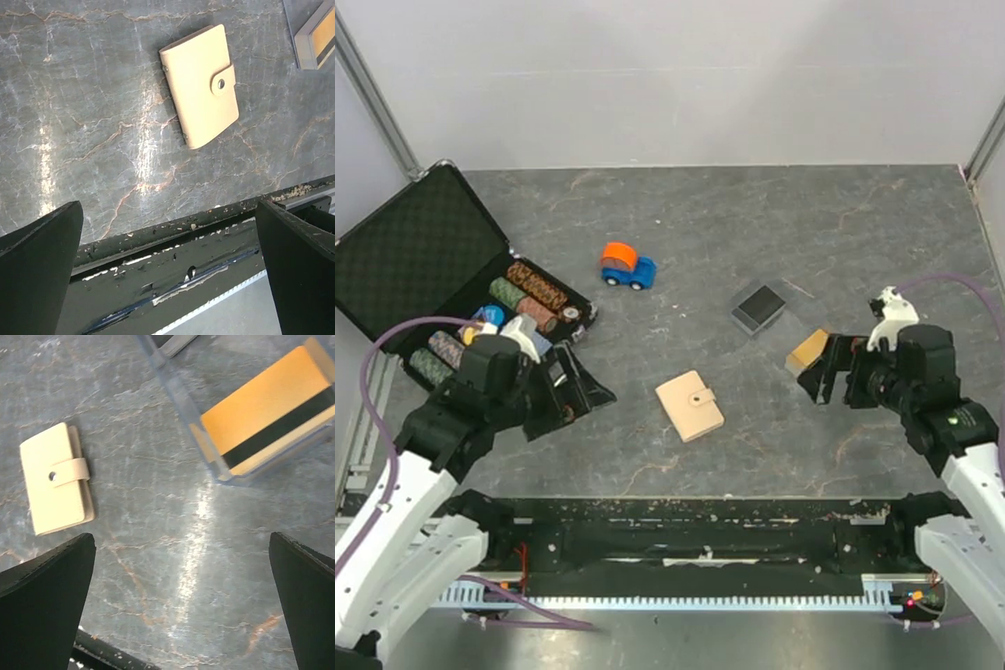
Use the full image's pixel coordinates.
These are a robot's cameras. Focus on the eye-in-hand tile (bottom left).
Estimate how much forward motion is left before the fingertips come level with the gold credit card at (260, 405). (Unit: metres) 0.108 metres
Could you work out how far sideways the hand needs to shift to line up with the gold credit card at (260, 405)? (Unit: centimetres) right by 5.5 centimetres
